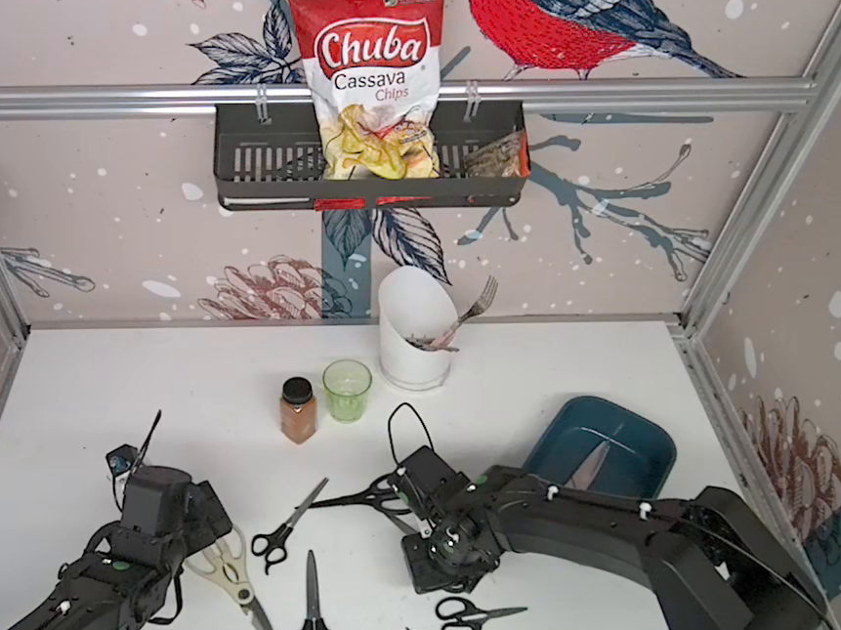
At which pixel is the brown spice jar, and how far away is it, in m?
(299, 401), 1.008 m
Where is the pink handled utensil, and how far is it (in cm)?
(487, 296), 105.1 cm
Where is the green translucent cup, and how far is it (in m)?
(347, 383), 1.090 m
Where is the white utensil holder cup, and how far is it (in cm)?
(417, 313), 107.8 cm
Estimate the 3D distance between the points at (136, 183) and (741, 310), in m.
0.994
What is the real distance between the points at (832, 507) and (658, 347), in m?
0.361
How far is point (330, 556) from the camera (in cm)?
95.3
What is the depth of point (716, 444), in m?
1.074
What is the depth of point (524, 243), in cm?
118.4
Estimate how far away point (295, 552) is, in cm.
95.9
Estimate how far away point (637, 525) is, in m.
0.547
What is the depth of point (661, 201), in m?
1.129
